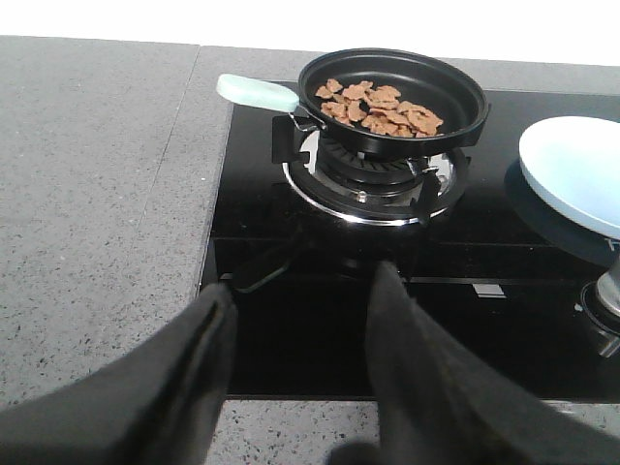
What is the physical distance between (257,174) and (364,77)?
14.5 cm

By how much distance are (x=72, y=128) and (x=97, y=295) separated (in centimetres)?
23.3

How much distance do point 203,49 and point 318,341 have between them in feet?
1.58

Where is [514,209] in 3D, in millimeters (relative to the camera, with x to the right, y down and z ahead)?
(190, -1, 445)

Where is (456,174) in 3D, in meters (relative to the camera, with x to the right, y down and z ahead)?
(0.141, -0.035, 0.460)

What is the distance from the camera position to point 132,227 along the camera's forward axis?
40.2 centimetres

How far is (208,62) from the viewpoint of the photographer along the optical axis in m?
0.63

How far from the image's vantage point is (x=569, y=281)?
38.3 centimetres

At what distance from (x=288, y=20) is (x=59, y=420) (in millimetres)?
658

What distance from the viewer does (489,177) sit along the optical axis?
48.1cm

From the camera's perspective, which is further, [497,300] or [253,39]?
[253,39]

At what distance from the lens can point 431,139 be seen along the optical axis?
0.36 meters

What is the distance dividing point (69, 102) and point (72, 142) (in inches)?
3.30

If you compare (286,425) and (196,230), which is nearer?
(286,425)

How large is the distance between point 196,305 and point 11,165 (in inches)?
17.14

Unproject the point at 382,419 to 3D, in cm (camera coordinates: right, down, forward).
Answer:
(1.7, 4.9, 11.1)

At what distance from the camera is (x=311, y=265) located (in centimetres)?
37.8

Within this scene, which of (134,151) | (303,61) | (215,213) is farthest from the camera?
(303,61)

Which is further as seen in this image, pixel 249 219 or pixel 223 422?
pixel 249 219

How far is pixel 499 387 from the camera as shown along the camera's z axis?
7.7cm

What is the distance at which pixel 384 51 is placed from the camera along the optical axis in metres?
0.47

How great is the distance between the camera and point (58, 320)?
331 millimetres

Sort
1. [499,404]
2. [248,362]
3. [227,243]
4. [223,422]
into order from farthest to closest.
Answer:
[227,243] > [248,362] > [223,422] > [499,404]
